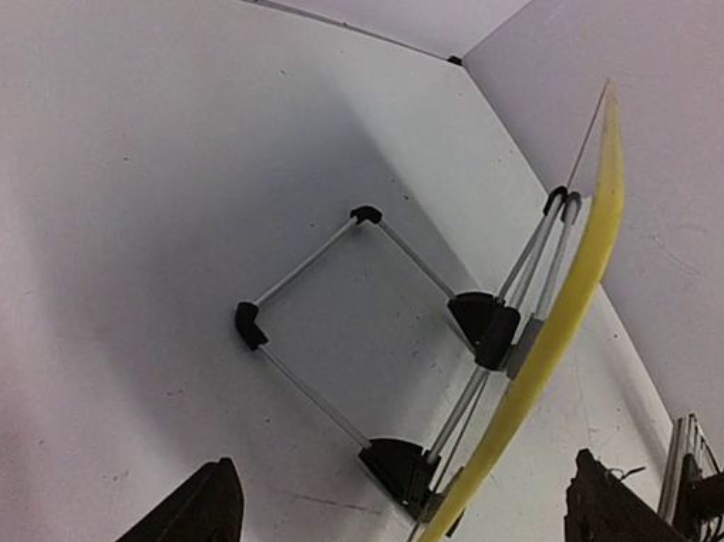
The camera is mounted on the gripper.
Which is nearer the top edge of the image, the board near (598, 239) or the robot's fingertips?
the board near (598, 239)
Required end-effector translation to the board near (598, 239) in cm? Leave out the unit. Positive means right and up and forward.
(3, 5, 1)
